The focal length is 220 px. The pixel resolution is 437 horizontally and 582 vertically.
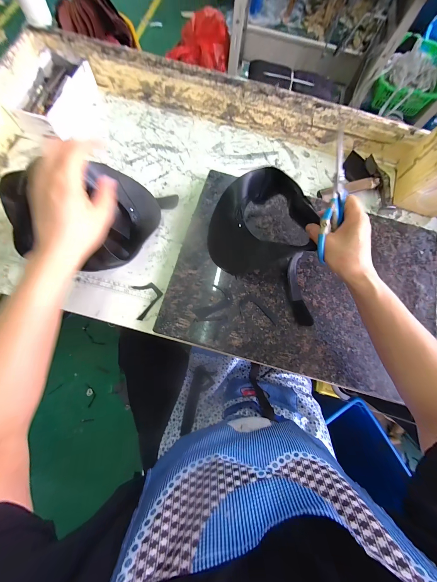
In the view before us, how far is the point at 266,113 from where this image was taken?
1.727 feet

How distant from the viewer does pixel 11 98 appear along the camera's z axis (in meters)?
0.475

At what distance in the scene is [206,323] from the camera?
383mm

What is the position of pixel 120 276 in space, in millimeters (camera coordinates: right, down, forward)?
(-186, -27, 420)

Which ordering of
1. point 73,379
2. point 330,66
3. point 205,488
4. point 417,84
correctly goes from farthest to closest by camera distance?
point 330,66 > point 417,84 > point 73,379 > point 205,488

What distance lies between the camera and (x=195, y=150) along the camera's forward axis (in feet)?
1.707

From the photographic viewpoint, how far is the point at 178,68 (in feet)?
1.600

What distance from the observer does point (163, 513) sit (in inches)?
7.89

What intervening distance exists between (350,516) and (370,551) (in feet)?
0.074

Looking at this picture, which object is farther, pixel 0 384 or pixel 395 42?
pixel 395 42

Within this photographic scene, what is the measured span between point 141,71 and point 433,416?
2.731 feet

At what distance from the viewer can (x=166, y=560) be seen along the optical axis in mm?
169

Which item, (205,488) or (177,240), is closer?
(205,488)

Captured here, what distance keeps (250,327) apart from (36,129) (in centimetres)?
67.0

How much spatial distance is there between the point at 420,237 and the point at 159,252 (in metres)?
0.545

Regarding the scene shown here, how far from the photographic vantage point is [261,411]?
1.431ft

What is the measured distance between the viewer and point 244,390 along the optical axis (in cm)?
53.7

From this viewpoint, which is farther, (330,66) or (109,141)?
(330,66)

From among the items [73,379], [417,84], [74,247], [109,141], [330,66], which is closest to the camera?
[74,247]

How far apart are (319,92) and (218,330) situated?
4.463 ft

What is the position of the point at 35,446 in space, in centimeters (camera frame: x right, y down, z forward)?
(-80.2, 68.1, 96.9)

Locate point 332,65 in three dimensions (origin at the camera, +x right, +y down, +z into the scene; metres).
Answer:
(0.782, -1.544, 1.514)

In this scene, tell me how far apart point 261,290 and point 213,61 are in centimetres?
187.9
